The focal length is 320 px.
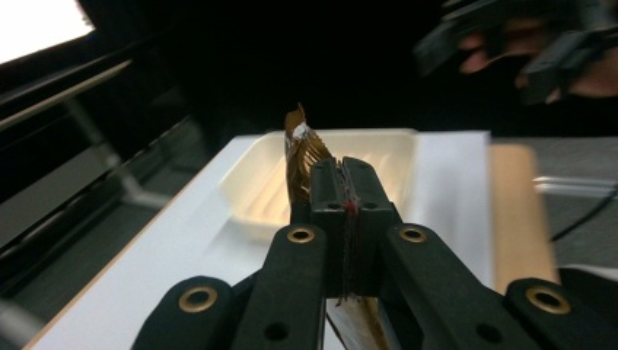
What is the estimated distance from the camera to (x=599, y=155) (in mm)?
1259

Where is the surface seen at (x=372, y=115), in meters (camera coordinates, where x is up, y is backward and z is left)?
(0.205, -1.091, -0.218)

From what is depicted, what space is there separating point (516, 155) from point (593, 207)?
936mm

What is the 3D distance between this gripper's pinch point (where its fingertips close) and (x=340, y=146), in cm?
33.0

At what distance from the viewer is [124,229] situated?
5.405 feet

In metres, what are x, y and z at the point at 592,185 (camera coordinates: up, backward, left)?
(-0.039, -1.156, -1.043)

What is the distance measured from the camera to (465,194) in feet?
1.35

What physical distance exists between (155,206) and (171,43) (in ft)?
2.88

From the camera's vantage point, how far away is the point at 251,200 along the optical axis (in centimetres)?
44.0

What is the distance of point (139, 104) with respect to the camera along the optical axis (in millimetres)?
2296

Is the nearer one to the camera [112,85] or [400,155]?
[400,155]

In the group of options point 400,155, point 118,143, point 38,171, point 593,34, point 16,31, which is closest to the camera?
point 593,34

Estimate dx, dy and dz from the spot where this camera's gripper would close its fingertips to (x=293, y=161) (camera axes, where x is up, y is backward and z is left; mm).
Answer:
(14, -25, 16)

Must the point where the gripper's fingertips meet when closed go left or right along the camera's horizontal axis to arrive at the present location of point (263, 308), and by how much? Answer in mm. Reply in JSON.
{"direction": "left", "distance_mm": 17}

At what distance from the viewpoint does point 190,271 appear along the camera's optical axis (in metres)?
0.42

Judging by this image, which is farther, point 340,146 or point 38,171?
point 38,171

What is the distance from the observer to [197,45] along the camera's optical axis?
1331 mm

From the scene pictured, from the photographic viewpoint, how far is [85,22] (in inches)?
58.04

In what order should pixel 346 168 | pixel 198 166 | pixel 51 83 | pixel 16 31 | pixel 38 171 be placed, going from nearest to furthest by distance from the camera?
pixel 346 168, pixel 51 83, pixel 16 31, pixel 38 171, pixel 198 166

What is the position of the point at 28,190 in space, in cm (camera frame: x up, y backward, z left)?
(-6.6, -138.5, 124.0)

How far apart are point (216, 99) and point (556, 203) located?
4.795 ft

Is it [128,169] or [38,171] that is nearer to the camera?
[38,171]

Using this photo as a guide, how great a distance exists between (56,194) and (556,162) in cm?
221.7

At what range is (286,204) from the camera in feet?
1.31

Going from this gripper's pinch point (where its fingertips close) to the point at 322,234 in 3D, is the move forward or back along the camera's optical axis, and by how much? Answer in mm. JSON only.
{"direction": "back", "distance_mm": 40}

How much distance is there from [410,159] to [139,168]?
2.24 meters

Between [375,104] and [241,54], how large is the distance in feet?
1.90
